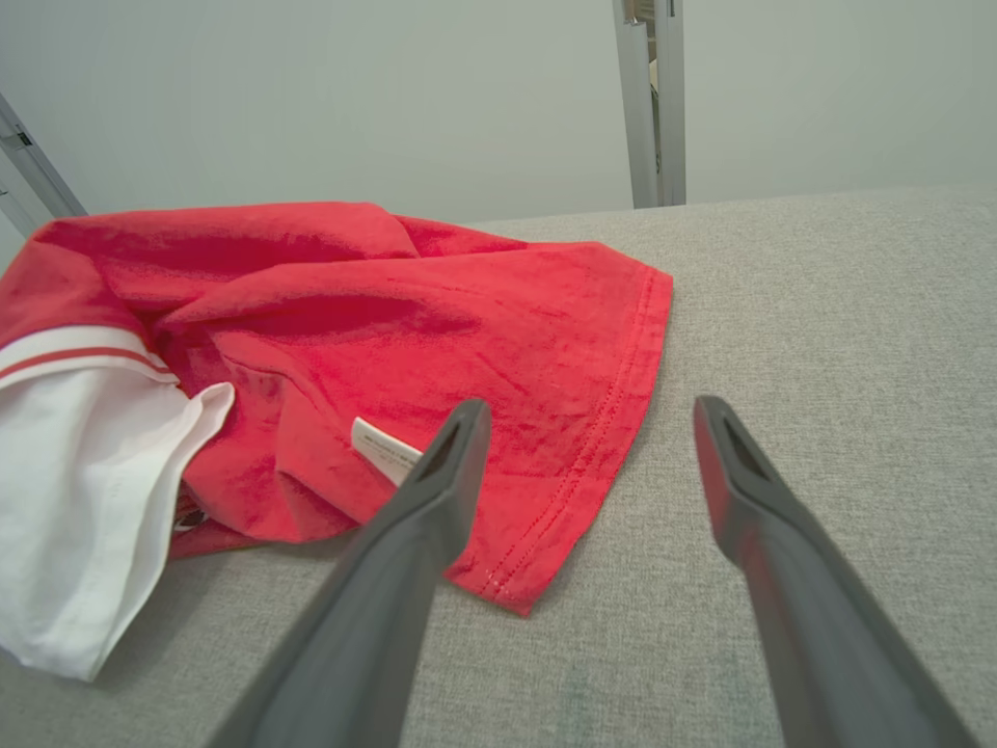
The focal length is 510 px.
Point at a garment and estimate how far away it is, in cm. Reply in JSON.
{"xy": [372, 315], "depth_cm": 21.4}
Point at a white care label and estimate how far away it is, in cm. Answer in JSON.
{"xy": [386, 450], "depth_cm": 17.7}
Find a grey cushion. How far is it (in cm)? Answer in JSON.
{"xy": [963, 344], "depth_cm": 23.6}
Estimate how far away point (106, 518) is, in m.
0.188
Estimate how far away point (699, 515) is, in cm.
19.1
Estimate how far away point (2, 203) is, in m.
0.727
